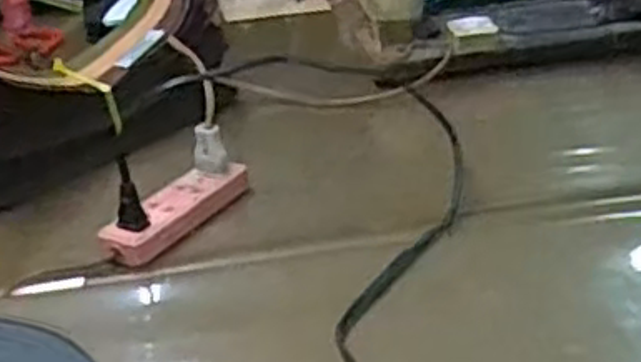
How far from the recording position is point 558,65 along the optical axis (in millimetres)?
1104

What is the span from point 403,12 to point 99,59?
0.322 metres

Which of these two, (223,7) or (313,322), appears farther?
(223,7)

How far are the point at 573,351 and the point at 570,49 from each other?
20.43 inches

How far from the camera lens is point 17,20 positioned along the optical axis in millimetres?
1329

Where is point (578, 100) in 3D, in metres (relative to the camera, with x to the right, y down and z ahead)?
(0.273, -0.085, 1.071)

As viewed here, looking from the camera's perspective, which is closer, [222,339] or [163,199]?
[222,339]

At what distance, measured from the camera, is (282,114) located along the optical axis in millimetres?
1062

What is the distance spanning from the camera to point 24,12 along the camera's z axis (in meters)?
1.329

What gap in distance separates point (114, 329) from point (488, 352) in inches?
9.76

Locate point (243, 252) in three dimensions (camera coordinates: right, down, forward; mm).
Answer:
(-58, 55, 766)

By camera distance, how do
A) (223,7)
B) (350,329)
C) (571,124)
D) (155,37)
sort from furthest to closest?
(223,7) → (571,124) → (155,37) → (350,329)

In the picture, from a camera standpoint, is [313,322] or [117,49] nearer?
[313,322]

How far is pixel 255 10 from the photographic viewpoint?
4.455 feet

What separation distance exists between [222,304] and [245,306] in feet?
0.056

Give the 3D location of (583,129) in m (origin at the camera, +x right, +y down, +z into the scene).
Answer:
(0.271, -0.053, 1.044)

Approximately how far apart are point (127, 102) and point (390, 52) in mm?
285

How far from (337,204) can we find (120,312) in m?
0.216

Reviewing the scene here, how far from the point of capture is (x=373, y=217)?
0.800 m

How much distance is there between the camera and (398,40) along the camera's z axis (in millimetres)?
1071

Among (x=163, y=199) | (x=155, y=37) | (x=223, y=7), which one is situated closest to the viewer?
(x=163, y=199)

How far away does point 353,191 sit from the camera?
2.810 feet

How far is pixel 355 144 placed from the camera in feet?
3.293
